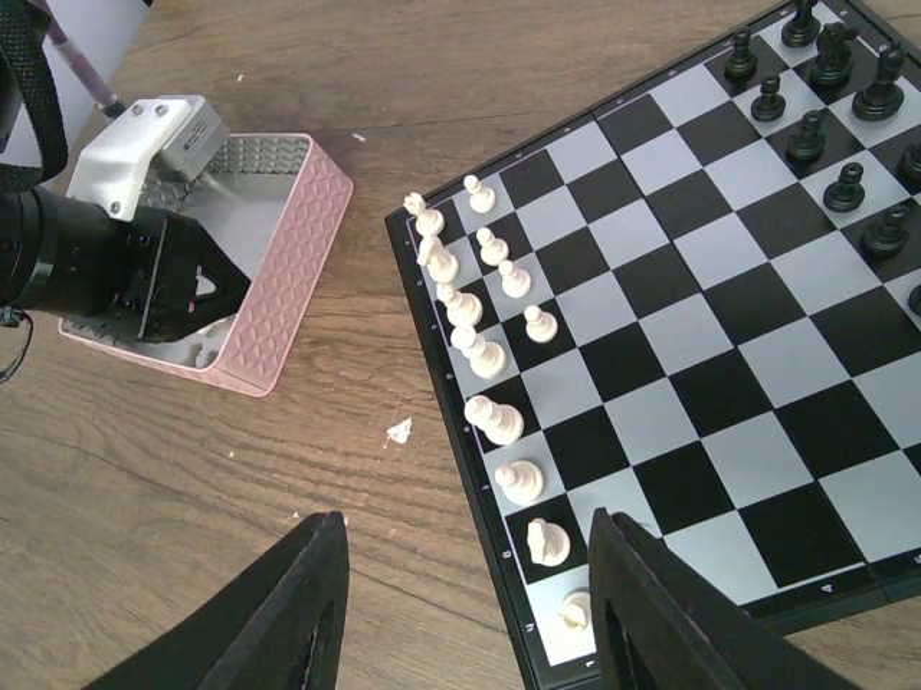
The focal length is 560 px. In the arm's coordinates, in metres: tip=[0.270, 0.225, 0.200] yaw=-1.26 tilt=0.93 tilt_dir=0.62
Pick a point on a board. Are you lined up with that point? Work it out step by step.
Board: pixel (721, 394)
Going straight down, the gripper lands at: (617, 581)
Error right in the picture: about 0.054 m
Error up in the picture: about 0.075 m
Picture right, in the arm's axes = (cos(yaw), sin(yaw)) = (cos(-1.26), sin(-1.26)) = (0.306, -0.952)
Picture up, in the arm's axes = (-sin(yaw), cos(yaw)) = (0.952, 0.306)
Move = error right * picture right + error up * picture up = 0.054 * (0.306, -0.952) + 0.075 * (0.952, 0.306) = (0.088, -0.028) m
Goal = tip + move = (0.270, 0.225) + (0.088, -0.028) = (0.358, 0.197) m
Distance to move = sqrt(0.088^2 + (-0.028)^2) = 0.092 m
Lined up (within 0.02 m)? 0.092 >= 0.02, so no
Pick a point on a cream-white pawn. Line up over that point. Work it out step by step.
Cream-white pawn: pixel (465, 308)
Going straight down, the gripper lands at: (617, 581)
Error right in the picture: about -0.062 m
Error up in the picture: about 0.134 m
Picture right, in the arm's axes = (cos(yaw), sin(yaw)) = (cos(-1.26), sin(-1.26)) = (0.306, -0.952)
Picture up, in the arm's axes = (-sin(yaw), cos(yaw)) = (0.952, 0.306)
Move = error right * picture right + error up * picture up = -0.062 * (0.306, -0.952) + 0.134 * (0.952, 0.306) = (0.109, 0.100) m
Goal = tip + move = (0.270, 0.225) + (0.109, 0.100) = (0.379, 0.325) m
Distance to move = sqrt(0.109^2 + 0.100^2) = 0.148 m
Lined up already (within 0.02 m)? 0.148 >= 0.02, so no
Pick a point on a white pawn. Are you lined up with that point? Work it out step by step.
White pawn: pixel (481, 194)
Going straight down, the gripper lands at: (617, 581)
Error right in the picture: about -0.051 m
Error up in the picture: about 0.207 m
Picture right, in the arm's axes = (cos(yaw), sin(yaw)) = (cos(-1.26), sin(-1.26)) = (0.306, -0.952)
Picture up, in the arm's axes = (-sin(yaw), cos(yaw)) = (0.952, 0.306)
Move = error right * picture right + error up * picture up = -0.051 * (0.306, -0.952) + 0.207 * (0.952, 0.306) = (0.181, 0.112) m
Goal = tip + move = (0.270, 0.225) + (0.181, 0.112) = (0.451, 0.337) m
Distance to move = sqrt(0.181^2 + 0.112^2) = 0.213 m
Lined up (within 0.02 m)? 0.213 >= 0.02, so no
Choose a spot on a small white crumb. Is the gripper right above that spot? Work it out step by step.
Small white crumb: pixel (397, 431)
Going straight down, the gripper lands at: (617, 581)
Error right in the picture: about -0.116 m
Error up in the picture: about 0.080 m
Picture right, in the arm's axes = (cos(yaw), sin(yaw)) = (cos(-1.26), sin(-1.26)) = (0.306, -0.952)
Picture up, in the arm's axes = (-sin(yaw), cos(yaw)) = (0.952, 0.306)
Move = error right * picture right + error up * picture up = -0.116 * (0.306, -0.952) + 0.080 * (0.952, 0.306) = (0.041, 0.135) m
Goal = tip + move = (0.270, 0.225) + (0.041, 0.135) = (0.311, 0.360) m
Distance to move = sqrt(0.041^2 + 0.135^2) = 0.141 m
Lined up (within 0.02 m)? 0.141 >= 0.02, so no
